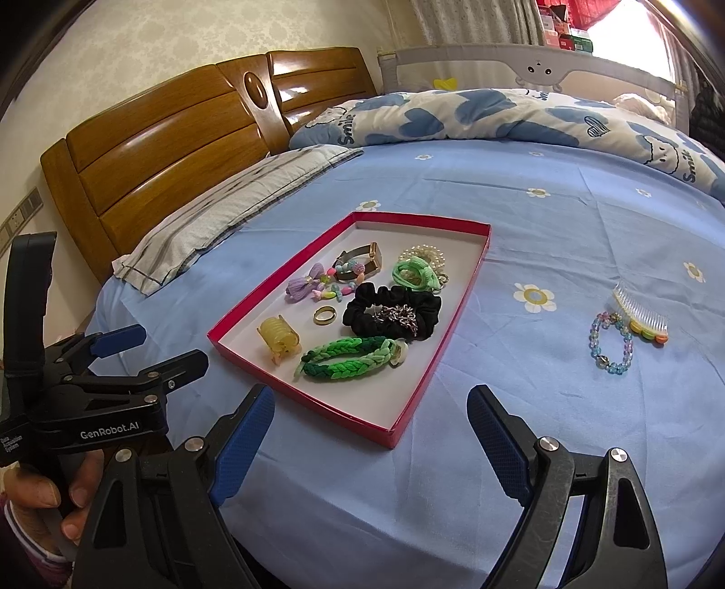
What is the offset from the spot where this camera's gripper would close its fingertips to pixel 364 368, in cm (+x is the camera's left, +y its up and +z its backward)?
(0.4, -0.7, -8.2)

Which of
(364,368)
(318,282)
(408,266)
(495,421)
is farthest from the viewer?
(318,282)

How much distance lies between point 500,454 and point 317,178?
773 mm

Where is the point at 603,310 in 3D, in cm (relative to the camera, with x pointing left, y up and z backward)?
(-23.8, 0.1, -20.9)

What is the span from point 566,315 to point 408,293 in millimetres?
157

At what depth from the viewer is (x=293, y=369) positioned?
23.4 centimetres

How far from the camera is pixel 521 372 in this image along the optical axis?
189 mm

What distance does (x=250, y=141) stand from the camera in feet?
2.890

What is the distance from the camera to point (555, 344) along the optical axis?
0.652ft

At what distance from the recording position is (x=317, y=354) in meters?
0.231

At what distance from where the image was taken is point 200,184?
774mm

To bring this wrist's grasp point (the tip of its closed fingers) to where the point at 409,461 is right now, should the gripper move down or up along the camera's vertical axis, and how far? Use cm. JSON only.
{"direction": "down", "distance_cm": 5.8}

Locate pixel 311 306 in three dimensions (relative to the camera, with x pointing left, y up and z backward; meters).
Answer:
(0.062, 0.005, -0.299)

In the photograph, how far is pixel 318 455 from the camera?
17.1cm

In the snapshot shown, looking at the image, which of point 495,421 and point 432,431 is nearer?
point 495,421

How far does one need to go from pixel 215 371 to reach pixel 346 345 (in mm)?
141

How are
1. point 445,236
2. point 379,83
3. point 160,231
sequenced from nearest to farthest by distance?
point 445,236 < point 160,231 < point 379,83

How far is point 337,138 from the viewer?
2.818 ft

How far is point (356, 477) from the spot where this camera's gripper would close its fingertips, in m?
0.074

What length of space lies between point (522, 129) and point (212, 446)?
0.971m

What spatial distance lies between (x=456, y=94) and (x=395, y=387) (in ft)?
3.187

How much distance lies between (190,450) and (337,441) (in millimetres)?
127

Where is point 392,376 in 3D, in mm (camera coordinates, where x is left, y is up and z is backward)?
(-18, -51, -212)

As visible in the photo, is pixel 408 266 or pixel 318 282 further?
pixel 318 282

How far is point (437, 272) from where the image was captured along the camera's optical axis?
29.3cm

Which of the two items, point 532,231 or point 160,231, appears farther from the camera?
point 160,231

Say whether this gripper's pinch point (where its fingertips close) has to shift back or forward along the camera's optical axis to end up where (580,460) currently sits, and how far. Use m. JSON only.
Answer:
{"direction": "back", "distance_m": 0.071}
